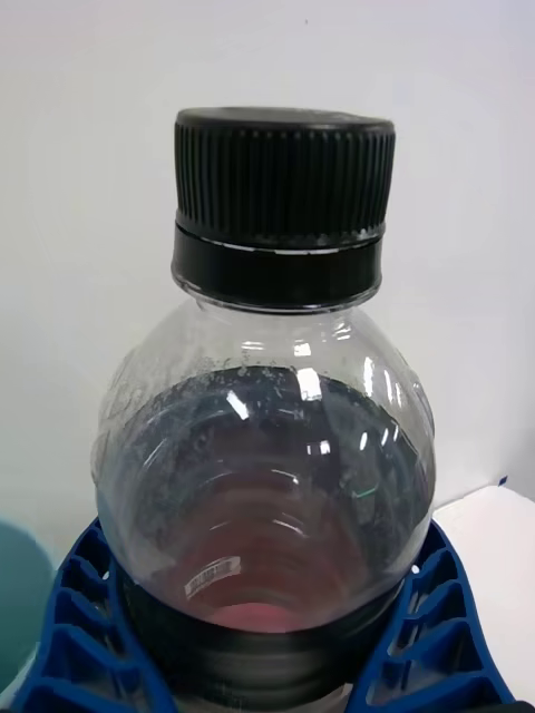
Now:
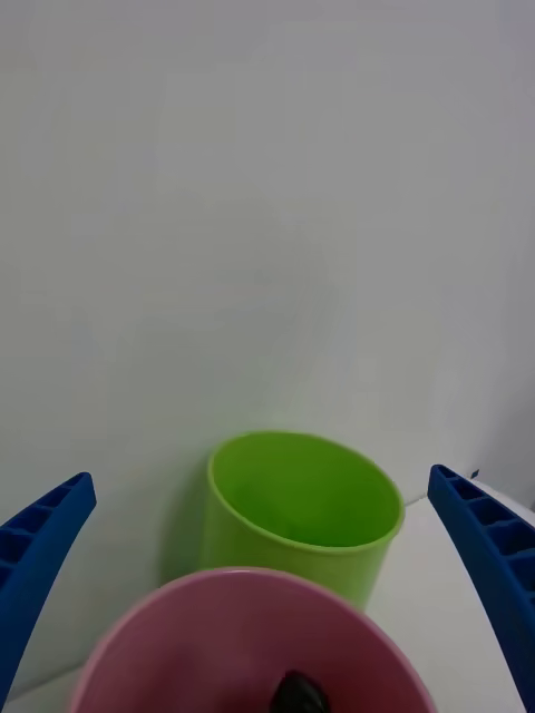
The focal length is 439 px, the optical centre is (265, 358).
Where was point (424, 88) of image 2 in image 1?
[436, 109]
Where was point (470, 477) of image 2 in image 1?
[498, 483]
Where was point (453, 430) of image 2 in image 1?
[477, 435]
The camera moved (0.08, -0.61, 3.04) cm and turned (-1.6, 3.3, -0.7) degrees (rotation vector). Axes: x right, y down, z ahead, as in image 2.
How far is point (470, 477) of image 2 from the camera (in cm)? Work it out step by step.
Same point in image 1: (498, 483)
Lens distortion: small
Without the rotation = (498, 483) rotated by (1.6, -3.3, 0.7) degrees = (464, 469)
Shift in y = 469 - 477 = -8 px, too small to triangulate
Depth ~ 88.0 cm
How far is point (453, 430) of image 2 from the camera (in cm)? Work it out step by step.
Same point in image 1: (477, 435)
Lens distortion: small
Without the rotation = (477, 435) rotated by (1.6, -3.3, 0.7) degrees = (445, 423)
Shift in x = 445 - 453 = -8 px, too small to triangulate
Depth ~ 74.8 cm
